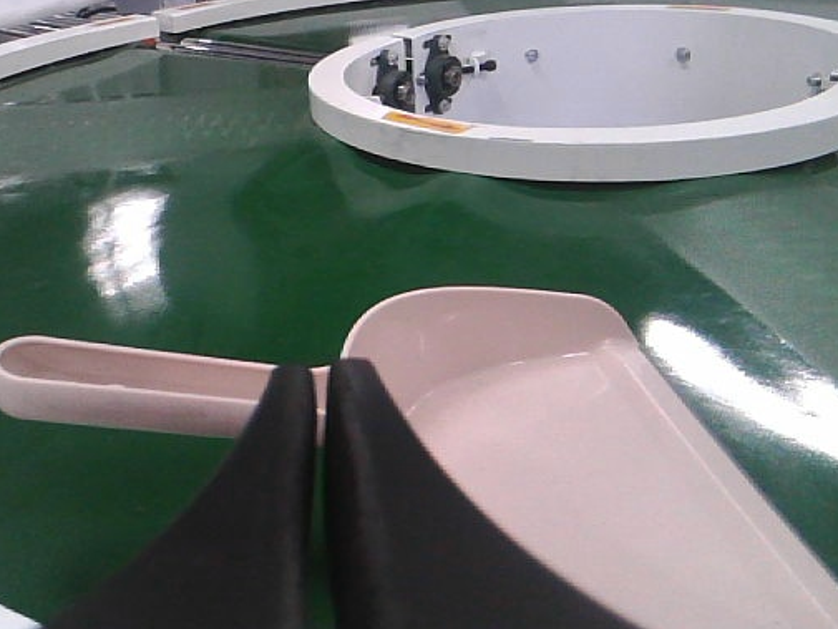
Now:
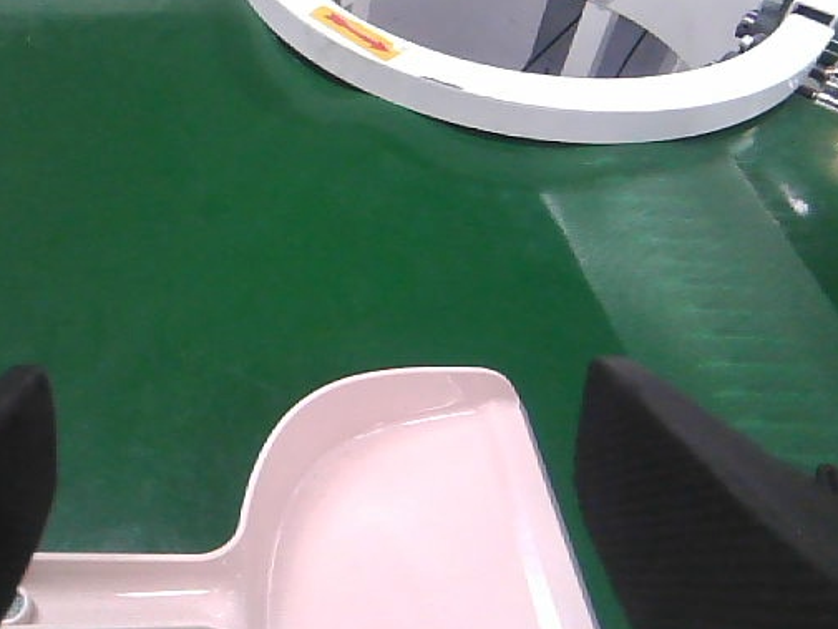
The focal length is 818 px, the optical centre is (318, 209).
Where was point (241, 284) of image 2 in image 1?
[336, 292]
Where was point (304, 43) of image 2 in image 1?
[381, 144]
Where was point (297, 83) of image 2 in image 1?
[378, 174]
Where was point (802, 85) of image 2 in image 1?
out of view
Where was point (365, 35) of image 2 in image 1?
[434, 123]
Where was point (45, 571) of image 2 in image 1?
[149, 372]
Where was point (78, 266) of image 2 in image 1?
[181, 291]
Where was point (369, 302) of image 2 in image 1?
hidden
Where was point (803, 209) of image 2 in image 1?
out of view
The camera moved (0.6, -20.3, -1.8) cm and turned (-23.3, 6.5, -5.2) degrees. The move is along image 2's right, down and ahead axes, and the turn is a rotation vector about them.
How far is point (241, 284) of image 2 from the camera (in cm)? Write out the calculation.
In image 1: (336, 292)
Lens distortion: small
With the camera's turn undone = (336, 292) rotated by (23.3, -6.5, 5.2) degrees = (248, -52)
Parallax in y = -52 − 284 = -336 px
Pixels from centre = -52 − 209 = -261 px
Depth = (focal length × move down − pixels from centre × move ahead) / parallax = (818 × (-20.3) − (-261) × (-1.8)) / (-336) = (-16605.4 − 469.8) / (-336) = -17075.2 / (-336) = 50.8 cm
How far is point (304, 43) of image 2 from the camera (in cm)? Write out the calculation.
In image 1: (381, 144)
Lens distortion: small
With the camera's turn undone = (381, 144) rotated by (23.3, -6.5, 5.2) degrees = (312, -220)
Parallax in y = -220 − 43 = -263 px
Pixels from centre = -220 − 209 = -429 px
Depth = (focal length × move down − pixels from centre × move ahead) / parallax = (818 × (-20.3) − (-429) × (-1.8)) / (-263) = (-16605.4 − 772.2) / (-263) = -17377.6 / (-263) = 66.1 cm
